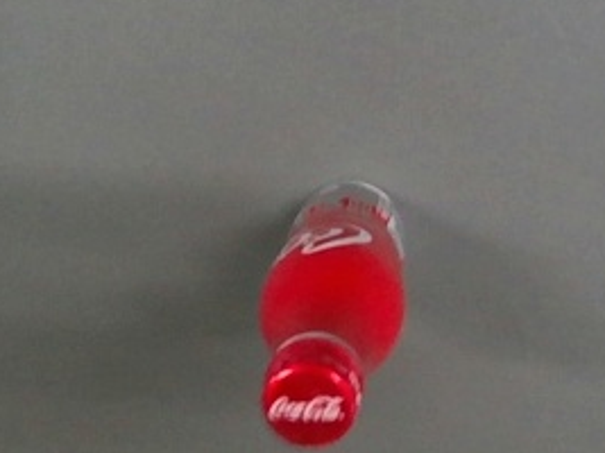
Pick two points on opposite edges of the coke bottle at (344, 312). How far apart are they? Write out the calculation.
Actual size ≈ 4.6 cm
Opposite edges: (261, 316), (404, 310)
Apparent size = √((404 − 261)² + (316 − 310)²) = 143 px
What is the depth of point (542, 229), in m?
0.400
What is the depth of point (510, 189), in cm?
39.6
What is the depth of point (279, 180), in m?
0.398
